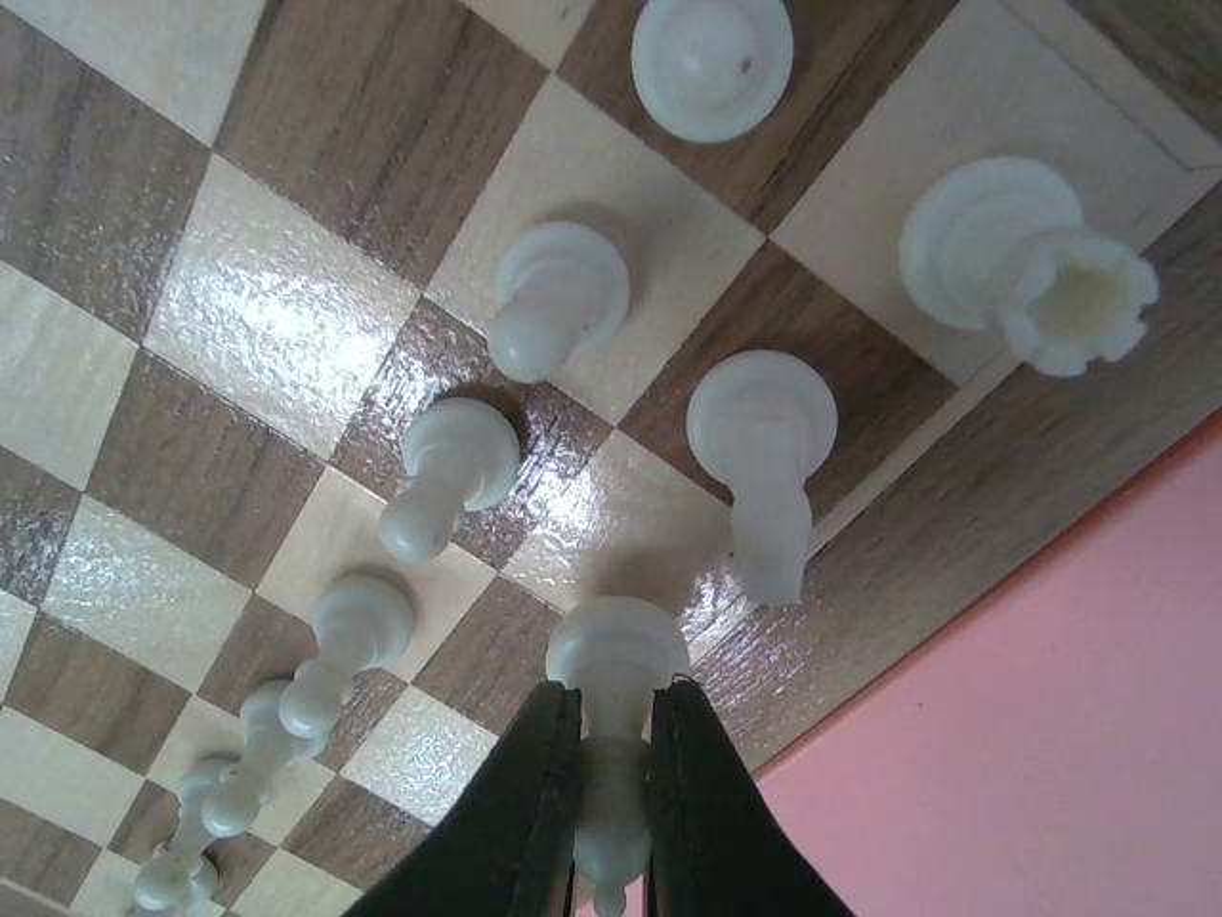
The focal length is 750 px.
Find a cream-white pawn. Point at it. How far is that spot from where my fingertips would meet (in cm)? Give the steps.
Where the fingertips would meet: pixel (620, 722), depth: about 9.5 cm
Cream-white pawn: pixel (617, 648), depth: about 9.8 cm
Forward = object depth - fingertip depth = 9.8 - 9.5 = 0.3 cm
Right of the fingertips: about 0.0 cm
Down from the fingertips: about -0.9 cm
Distance = sqrt(forward^2 + right^2 + down^2) = sqrt(0.3^2 + 0.0^2 + (-0.9)^2) = 0.9 cm
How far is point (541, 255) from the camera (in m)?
0.083
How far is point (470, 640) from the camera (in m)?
0.120
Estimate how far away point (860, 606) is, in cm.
10.7
